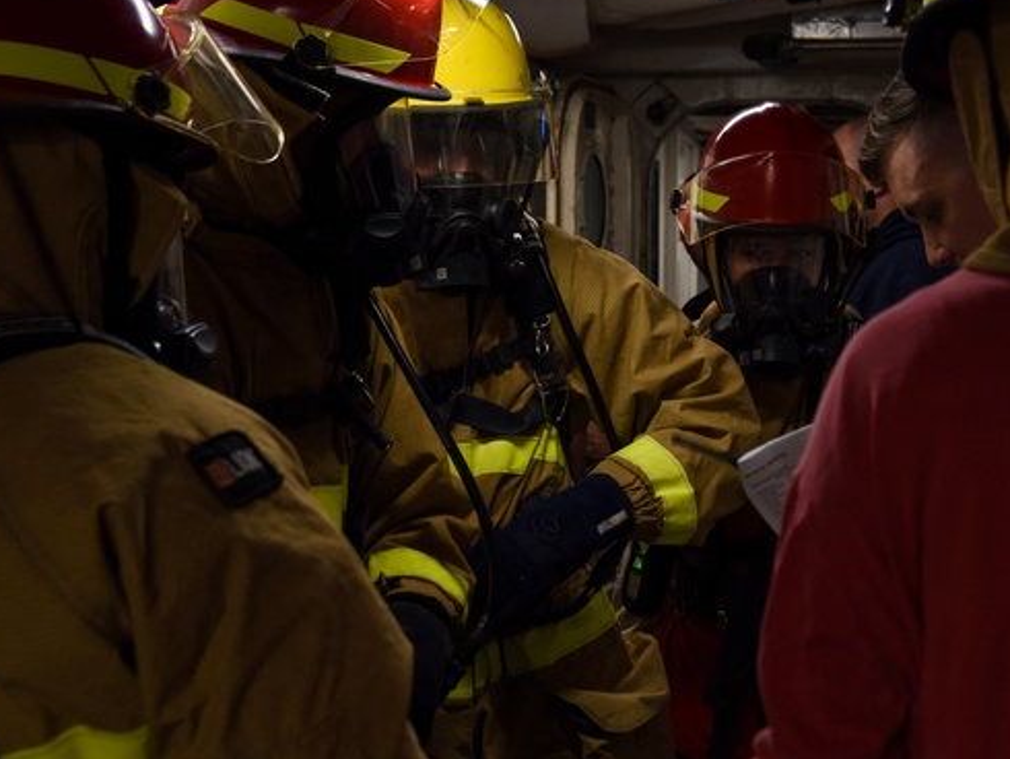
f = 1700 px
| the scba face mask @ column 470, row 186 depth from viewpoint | 1.66 m |
